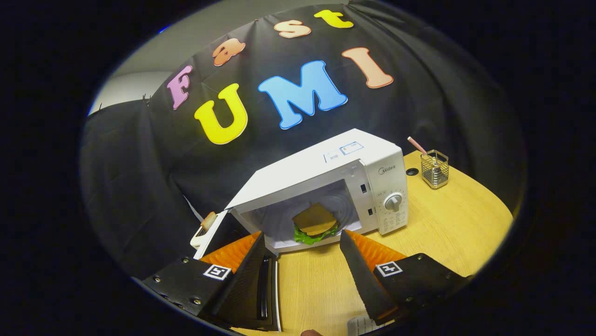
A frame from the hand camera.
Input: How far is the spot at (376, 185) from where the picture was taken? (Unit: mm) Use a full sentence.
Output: The spot at (376, 185) is at a depth of 252 millimeters.
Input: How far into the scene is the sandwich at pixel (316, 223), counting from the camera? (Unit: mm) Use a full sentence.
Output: From where the picture was taken, the sandwich at pixel (316, 223) is about 366 millimeters away.
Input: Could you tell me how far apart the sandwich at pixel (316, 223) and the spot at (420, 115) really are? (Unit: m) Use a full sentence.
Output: The estimated distance from the spot at (420, 115) to the sandwich at pixel (316, 223) is 0.751 meters.
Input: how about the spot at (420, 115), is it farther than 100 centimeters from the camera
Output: nope
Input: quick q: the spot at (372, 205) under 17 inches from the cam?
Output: yep
